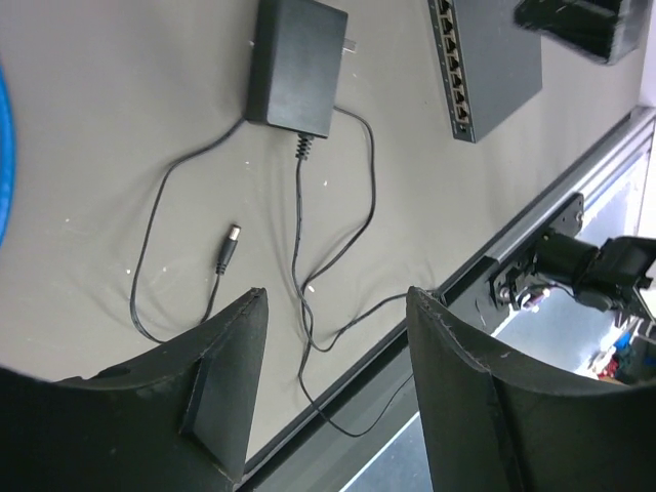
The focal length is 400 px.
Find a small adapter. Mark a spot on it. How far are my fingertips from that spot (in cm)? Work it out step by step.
Where the fingertips would meet: pixel (335, 298), depth ≈ 14.9 cm
Small adapter: pixel (299, 33), depth ≈ 21.9 cm
Ahead = object depth − fingertip depth = 21.9 − 14.9 = 7.0 cm
Right of the fingertips ≈ -1.9 cm
Down from the fingertips ≈ -13.7 cm
Total distance = √(ahead² + right² + down²) = √(7.0² + (-1.9)² + (-13.7)²) = 15.5 cm
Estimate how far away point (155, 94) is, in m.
0.22
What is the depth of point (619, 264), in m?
0.43
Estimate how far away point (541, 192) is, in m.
0.51
